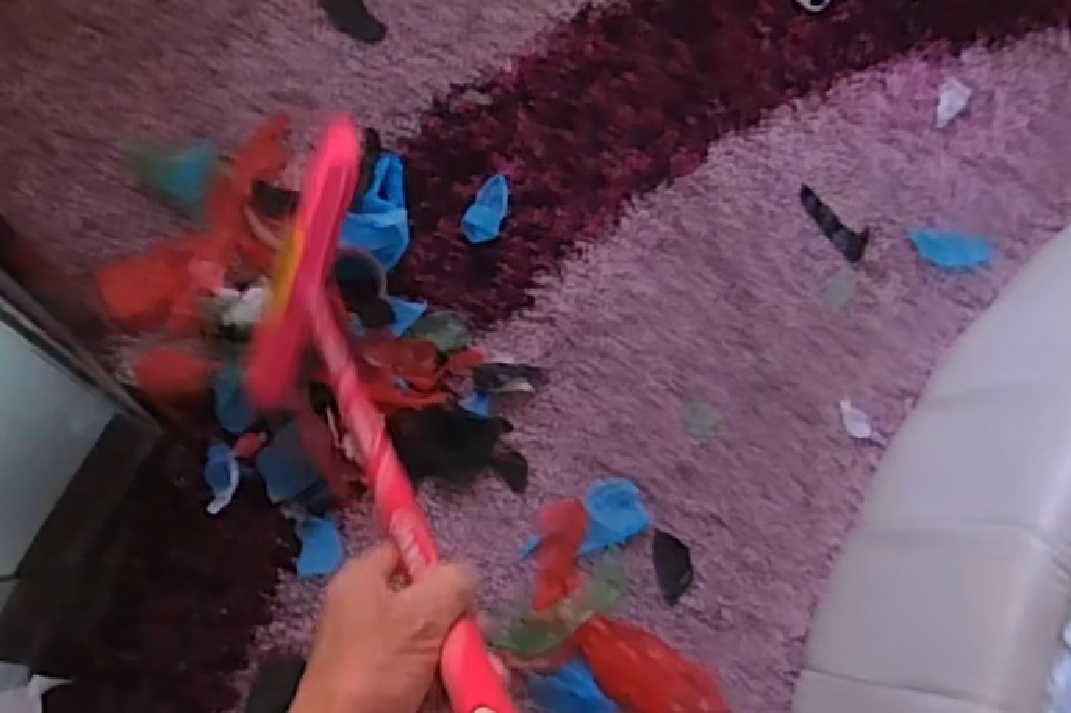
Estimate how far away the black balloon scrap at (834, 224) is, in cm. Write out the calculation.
Edges: (798, 198), (867, 247)
Real size ≈ 12.0 cm
Size in the image = √((867 - 798)² + (247 - 198)²) = 85 px
Focal length ≈ 950 px
Distance = focal length · real size / size in the image = 950 · 12.0 / 85 = 134.1 cm
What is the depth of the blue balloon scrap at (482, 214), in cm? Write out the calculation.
Edges: (507, 178), (467, 242)
Real size ≈ 10.0 cm
Size in the image = √((507 - 467)² + (242 - 178)²) = 75 px
Distance = focal length · real size / size in the image = 950 · 10.0 / 75 = 126.7 cm
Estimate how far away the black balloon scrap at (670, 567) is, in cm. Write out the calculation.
Edges: (657, 528), (676, 604)
Real size ≈ 10.5 cm
Size in the image = √((676 - 657)² + (604 - 528)²) = 78 px
Distance = focal length · real size / size in the image = 950 · 10.5 / 78 = 127.9 cm
